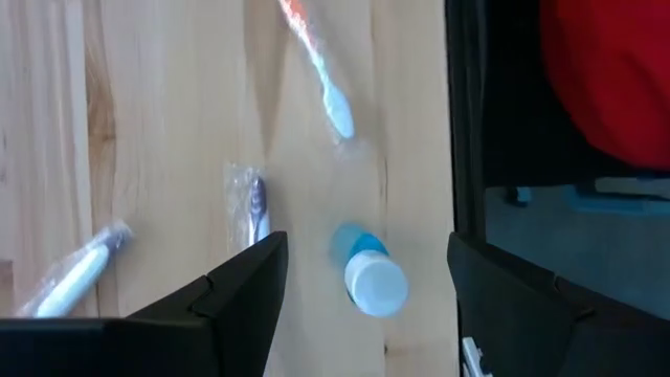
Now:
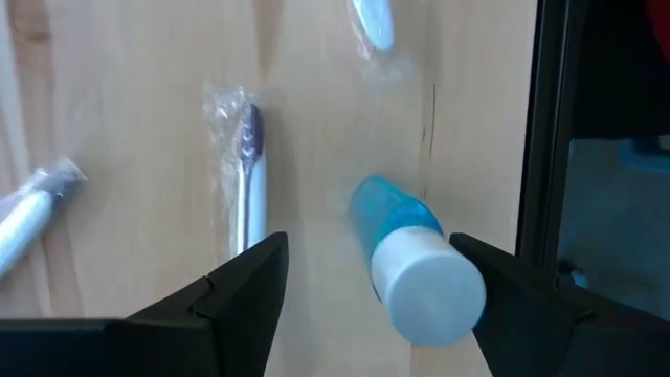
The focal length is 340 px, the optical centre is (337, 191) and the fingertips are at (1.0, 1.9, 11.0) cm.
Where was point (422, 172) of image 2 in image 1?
[382, 219]
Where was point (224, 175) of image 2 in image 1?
[239, 228]
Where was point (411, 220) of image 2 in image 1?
[369, 246]
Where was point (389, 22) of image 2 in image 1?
[351, 121]
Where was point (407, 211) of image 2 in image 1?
[367, 241]
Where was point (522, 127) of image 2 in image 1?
[449, 180]
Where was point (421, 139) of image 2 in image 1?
[379, 195]
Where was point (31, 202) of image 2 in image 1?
[93, 255]
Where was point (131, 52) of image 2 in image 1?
[172, 145]
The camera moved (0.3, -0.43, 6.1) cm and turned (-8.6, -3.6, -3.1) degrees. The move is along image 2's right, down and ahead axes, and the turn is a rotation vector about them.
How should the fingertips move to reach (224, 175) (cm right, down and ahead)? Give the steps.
Same point in image 1: (239, 228)
Lens distortion: small
Corrected for the turn = (239, 228) rotated by (8.6, 3.6, 3.1) degrees = (262, 172)
Shift in x = 262 − 224 = 38 px
Pixels from centre = 262 − 337 = -75 px
Depth = (focal length × move right − pixels from centre × move ahead) / shift = (340 × 0.3 − (-75) × 6.1) / 38 = (102 − (-457.5)) / 38 = 559.5 / 38 = 14.7 cm
Right of the camera = (x − centre x) × depth / focal length = (224 − 337) × 14.7 / 340 = -4.9 cm
Down from the camera = (y − centre y) × depth / focal length = (175 − 191) × 14.7 / 340 = -0.7 cm
From the fingertips = (right, down, depth) − fingertips = (-4.9, -0.7, 14.7) − (1.0, 1.9, 11.0) = (-5.9, -2.6, 3.7) cm
Between the fingers? no
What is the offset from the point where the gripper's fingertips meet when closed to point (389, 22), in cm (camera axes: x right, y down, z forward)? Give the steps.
Same point in image 1: (351, 121)
Lens distortion: small
Corrected for the turn = (351, 121) rotated by (8.6, 3.6, 3.1) degrees = (379, 67)
Shift in y = 67 − 22 = 45 px
Pixels from centre = 67 − 191 = -124 px
Depth = (focal length × move down − pixels from centre × move ahead) / shift = (340 × (-0.43) − (-124) × 6.1) / 45 = (-146.2 − (-756.4)) / 45 = 610.2 / 45 = 13.6 cm
Right of the camera = (x − centre x) × depth / focal length = (389 − 337) × 13.6 / 340 = 2.1 cm
Down from the camera = (y − centre y) × depth / focal length = (22 − 191) × 13.6 / 340 = -6.8 cm
From the fingertips = (right, down, depth) − fingertips = (2.1, -6.8, 13.6) − (1.0, 1.9, 11.0) = (1.1, -8.7, 2.6) cm
Between the fingers? no
